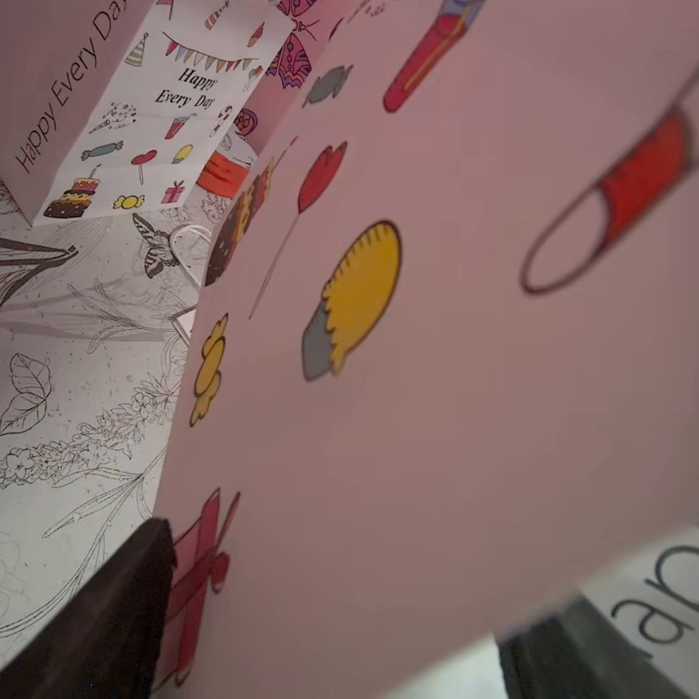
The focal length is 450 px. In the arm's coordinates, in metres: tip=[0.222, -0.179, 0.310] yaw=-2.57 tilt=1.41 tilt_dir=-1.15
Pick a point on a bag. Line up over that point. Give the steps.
Bag: at (130, 43)
Going straight down, the gripper lands: below the image
Gap right in the image ≈ -0.128 m
Gap up in the image ≈ 0.335 m
Image right, in the arm's axes = (cos(yaw), sin(yaw)) = (cos(-2.57), sin(-2.57)) = (-0.841, -0.541)
Image up, in the arm's axes = (-sin(yaw), cos(yaw)) = (0.541, -0.841)
Move = gap right × image right + gap up × image up = -0.128 × (-0.841, -0.541) + 0.335 × (0.541, -0.841) = (0.289, -0.212) m
Goal = tip + move = (0.222, -0.179) + (0.289, -0.212) = (0.511, -0.391) m
Length of the move = √(0.289² + (-0.212)²) = 0.358 m
Already lined up (within 0.02 m)? 0.358 ≥ 0.02, so no
